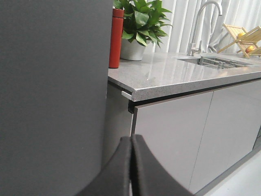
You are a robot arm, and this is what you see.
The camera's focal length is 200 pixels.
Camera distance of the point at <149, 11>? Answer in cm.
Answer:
96.7 cm.
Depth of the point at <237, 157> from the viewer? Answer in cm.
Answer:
149.6 cm.
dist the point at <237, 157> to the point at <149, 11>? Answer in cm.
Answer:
123.3 cm.
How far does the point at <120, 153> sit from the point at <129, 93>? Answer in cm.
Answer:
56.0 cm.
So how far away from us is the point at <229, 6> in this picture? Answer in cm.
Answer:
190.8 cm.
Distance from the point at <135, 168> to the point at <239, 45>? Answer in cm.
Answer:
208.9 cm.
